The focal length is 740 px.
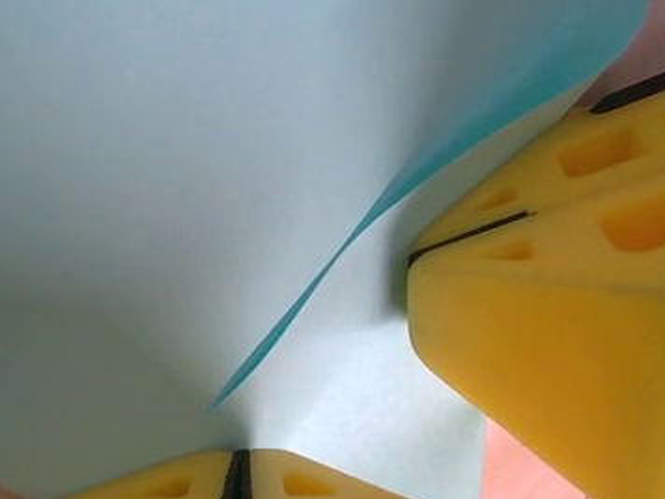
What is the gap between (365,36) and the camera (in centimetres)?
8.2

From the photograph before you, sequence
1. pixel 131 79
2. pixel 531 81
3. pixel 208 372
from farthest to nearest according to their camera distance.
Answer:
pixel 531 81, pixel 208 372, pixel 131 79

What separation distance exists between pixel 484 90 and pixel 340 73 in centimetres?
2.7

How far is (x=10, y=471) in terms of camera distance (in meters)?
0.07

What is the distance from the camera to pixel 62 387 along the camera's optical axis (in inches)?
2.81

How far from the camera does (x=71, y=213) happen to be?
0.213ft

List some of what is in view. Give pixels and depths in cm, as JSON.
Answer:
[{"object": "folded turquoise paper", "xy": [107, 43], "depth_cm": 6.1}]

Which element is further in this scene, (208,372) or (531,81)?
(531,81)

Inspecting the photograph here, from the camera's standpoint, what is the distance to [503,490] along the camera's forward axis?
0.510 ft

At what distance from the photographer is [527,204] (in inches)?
3.87

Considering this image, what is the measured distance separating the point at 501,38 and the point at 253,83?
0.04 metres

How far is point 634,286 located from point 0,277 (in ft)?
0.20

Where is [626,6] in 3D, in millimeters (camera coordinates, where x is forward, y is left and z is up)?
(116, -44, 37)

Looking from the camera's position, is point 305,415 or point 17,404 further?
point 305,415

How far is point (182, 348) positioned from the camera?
0.08 meters

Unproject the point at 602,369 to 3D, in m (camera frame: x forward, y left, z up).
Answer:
(0.082, -0.028, -0.012)

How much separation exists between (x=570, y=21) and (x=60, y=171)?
0.254ft

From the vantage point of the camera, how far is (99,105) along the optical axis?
63 millimetres
